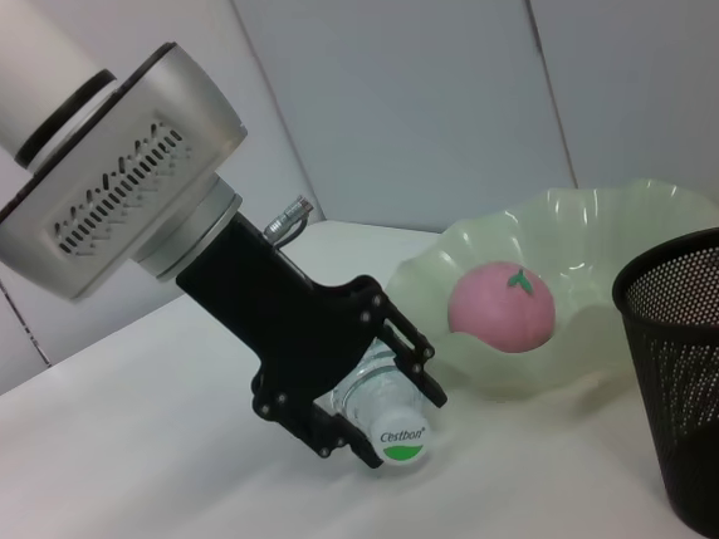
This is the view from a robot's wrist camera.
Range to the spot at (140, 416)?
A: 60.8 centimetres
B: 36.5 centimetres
A
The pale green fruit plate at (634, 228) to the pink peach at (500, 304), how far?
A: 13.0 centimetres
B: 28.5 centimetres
A
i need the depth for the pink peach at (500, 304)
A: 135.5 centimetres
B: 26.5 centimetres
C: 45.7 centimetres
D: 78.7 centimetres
C
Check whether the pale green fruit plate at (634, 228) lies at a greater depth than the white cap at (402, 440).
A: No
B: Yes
B
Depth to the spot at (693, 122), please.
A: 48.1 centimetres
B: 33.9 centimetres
A
